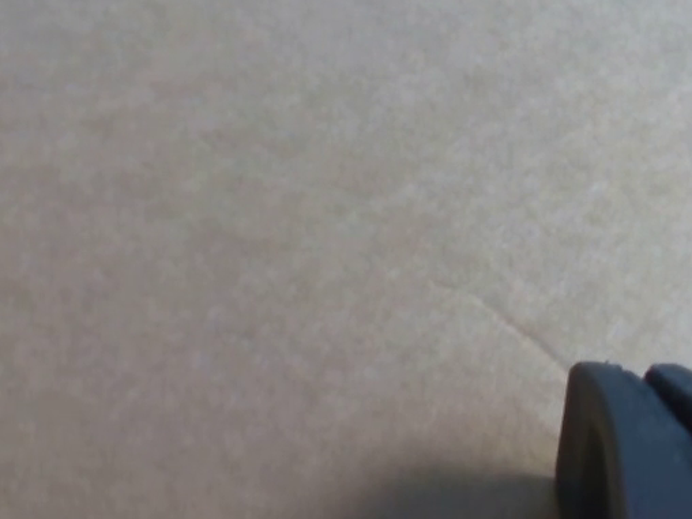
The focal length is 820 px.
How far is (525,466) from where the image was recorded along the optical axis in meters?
0.130

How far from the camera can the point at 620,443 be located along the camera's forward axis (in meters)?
0.094

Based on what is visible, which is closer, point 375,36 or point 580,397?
point 580,397

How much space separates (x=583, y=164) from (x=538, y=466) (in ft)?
0.217

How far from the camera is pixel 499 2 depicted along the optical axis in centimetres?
19.9

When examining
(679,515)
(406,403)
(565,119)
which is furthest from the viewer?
(565,119)

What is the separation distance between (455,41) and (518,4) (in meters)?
0.022

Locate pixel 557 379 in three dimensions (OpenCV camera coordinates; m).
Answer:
(0.035, 0.020, 0.139)

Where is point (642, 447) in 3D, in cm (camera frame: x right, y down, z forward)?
(3.3, 2.1, 9.5)

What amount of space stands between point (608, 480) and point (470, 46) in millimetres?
120

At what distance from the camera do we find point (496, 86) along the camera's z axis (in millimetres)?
180

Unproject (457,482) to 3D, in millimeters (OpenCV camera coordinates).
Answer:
(17, 34, 127)

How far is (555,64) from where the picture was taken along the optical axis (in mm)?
186

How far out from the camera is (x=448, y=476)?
12.8 centimetres

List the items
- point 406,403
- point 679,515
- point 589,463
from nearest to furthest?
1. point 679,515
2. point 589,463
3. point 406,403

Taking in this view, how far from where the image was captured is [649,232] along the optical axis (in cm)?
15.9

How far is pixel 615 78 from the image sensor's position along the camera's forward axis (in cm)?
18.4

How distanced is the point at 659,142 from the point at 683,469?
0.326ft

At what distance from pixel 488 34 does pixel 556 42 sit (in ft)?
0.051

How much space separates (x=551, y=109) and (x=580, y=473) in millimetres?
92

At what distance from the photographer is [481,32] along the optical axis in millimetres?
191

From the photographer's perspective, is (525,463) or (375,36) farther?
(375,36)

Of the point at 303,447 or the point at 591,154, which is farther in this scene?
the point at 591,154
